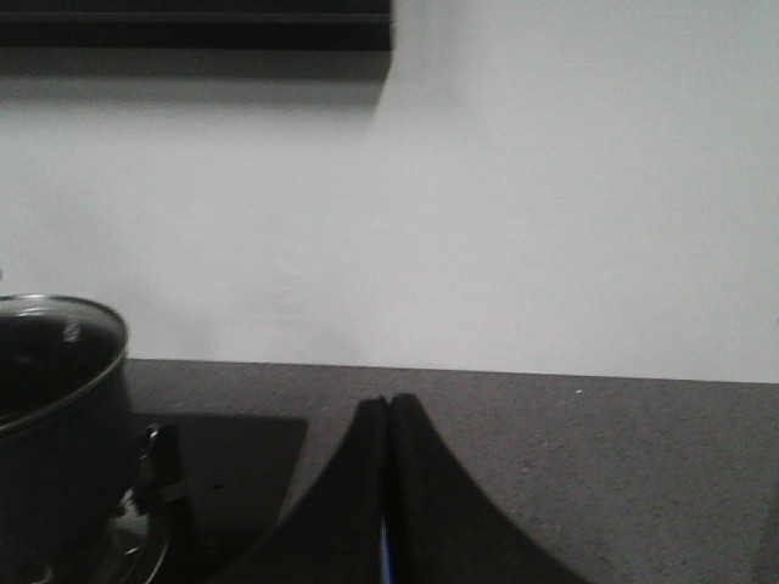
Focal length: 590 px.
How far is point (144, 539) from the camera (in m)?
0.382
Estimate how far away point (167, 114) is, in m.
0.522
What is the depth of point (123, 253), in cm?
57.0
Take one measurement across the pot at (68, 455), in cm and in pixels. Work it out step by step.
True size ≈ 15.4 cm
Opposite edges: (68, 297), (68, 549)
Size in the image = 549 − 297 = 252 px
